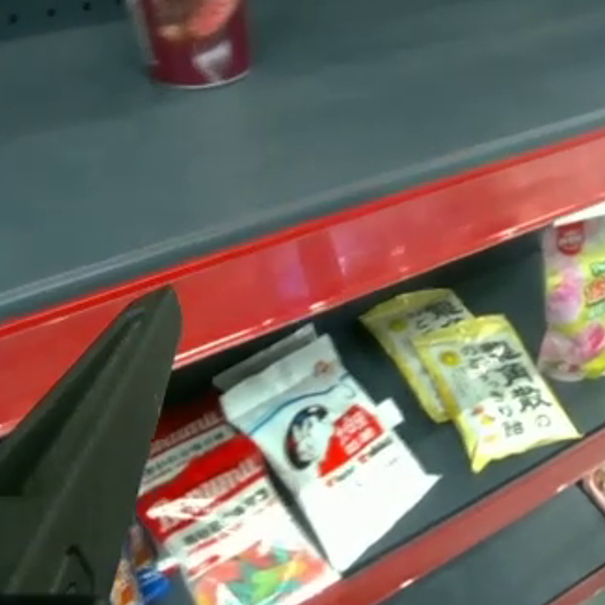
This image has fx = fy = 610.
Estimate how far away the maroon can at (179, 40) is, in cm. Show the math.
Real span ≈ 6.0 cm
Endpoints: (142, 40), (248, 40)
Apparent span = 248 - 142 = 106 px
Distance = focal length * real span / apparent span = 610 * 6.0 / 106 = 34.5 cm
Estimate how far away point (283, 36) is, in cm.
42.5
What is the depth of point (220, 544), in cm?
57.1
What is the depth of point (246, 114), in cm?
34.1
